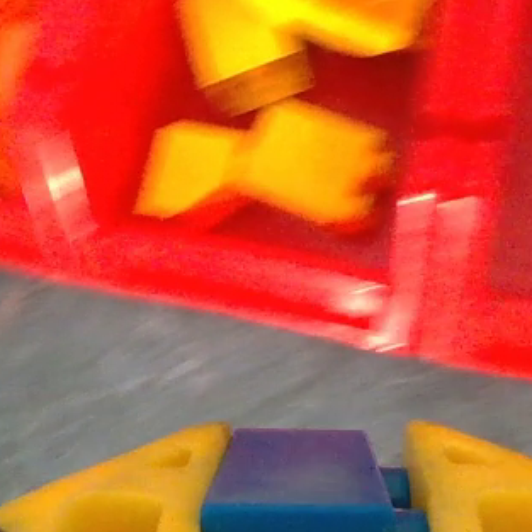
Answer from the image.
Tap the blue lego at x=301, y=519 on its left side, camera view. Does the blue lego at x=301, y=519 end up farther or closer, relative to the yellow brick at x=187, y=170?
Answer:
Farther.
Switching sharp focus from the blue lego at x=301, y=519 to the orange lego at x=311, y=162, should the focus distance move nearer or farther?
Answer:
Farther.
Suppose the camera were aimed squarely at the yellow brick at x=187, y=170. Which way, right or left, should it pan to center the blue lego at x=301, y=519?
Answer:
Right.
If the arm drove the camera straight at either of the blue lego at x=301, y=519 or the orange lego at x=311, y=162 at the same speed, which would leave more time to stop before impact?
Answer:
The orange lego.
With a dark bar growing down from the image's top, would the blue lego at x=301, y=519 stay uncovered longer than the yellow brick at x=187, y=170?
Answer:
Yes.
